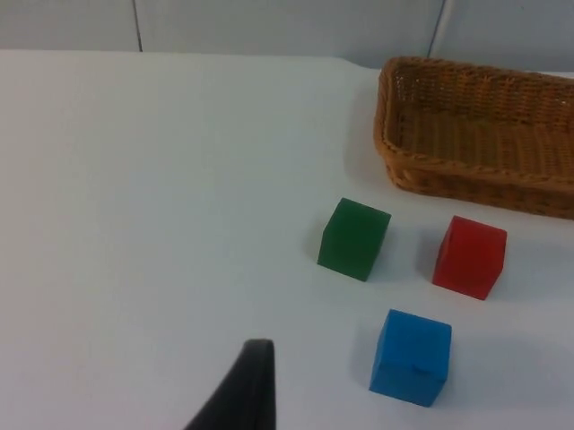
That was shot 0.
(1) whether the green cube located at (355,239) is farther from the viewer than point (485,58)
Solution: no
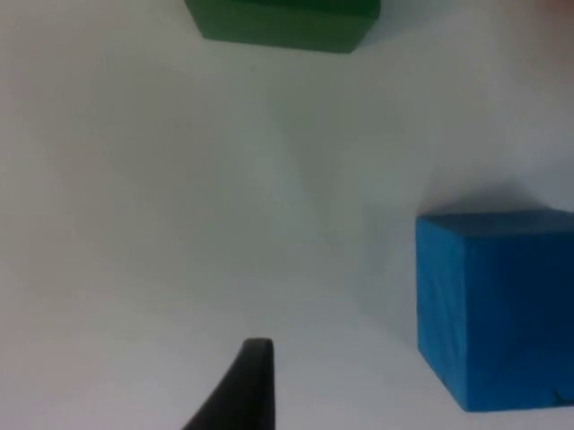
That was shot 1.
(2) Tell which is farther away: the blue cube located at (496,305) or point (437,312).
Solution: point (437,312)
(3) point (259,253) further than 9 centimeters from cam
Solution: yes
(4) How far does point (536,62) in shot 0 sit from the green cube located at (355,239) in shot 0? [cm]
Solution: 50.8 centimeters
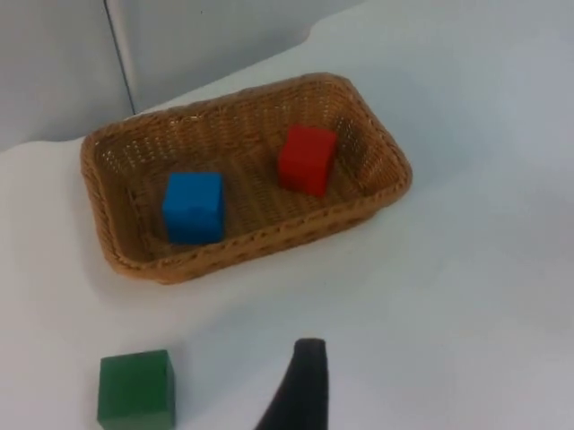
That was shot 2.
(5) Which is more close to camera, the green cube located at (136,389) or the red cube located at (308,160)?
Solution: the green cube
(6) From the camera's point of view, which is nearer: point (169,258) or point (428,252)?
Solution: point (169,258)
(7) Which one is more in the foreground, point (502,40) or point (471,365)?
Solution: point (471,365)
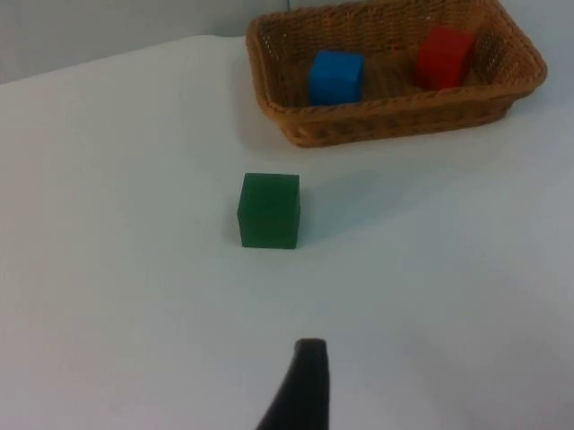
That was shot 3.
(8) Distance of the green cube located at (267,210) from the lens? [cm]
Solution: 46.6 centimeters
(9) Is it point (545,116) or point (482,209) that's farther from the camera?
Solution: point (545,116)
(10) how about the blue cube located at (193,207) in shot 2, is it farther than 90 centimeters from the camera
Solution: no
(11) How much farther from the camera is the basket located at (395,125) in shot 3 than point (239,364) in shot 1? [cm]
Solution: 47.0 centimeters
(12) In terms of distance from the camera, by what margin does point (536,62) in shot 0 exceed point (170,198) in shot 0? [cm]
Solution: 24.0 centimeters
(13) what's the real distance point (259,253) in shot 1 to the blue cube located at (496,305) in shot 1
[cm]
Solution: 8.3 centimeters
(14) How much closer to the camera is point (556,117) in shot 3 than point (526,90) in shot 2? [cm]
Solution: 10.8 centimeters
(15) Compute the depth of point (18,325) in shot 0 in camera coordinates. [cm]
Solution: 45.6 centimeters
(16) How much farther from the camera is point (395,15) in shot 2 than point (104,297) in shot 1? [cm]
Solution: 61.4 centimeters
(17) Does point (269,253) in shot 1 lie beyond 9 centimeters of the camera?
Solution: yes
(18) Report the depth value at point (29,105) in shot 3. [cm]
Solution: 65.3 centimeters
